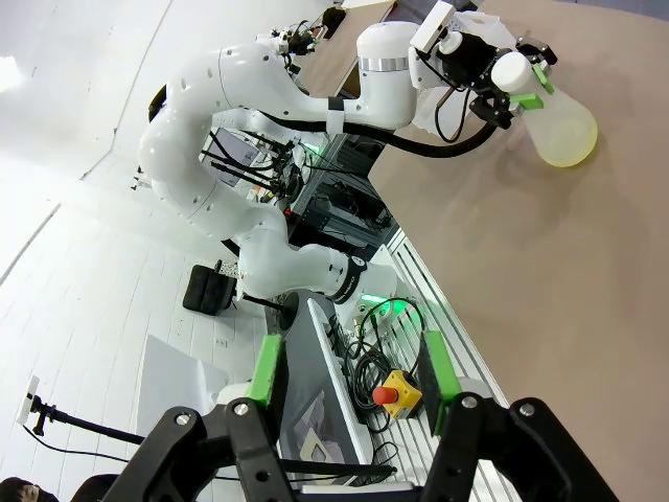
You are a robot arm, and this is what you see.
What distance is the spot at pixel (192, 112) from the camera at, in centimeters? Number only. 53.8
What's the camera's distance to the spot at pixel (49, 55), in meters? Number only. 2.870
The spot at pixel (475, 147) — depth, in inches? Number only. 25.3
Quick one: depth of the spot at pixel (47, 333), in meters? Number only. 1.701
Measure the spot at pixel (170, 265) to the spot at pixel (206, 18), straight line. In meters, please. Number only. 2.596
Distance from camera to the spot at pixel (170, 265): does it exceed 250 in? no
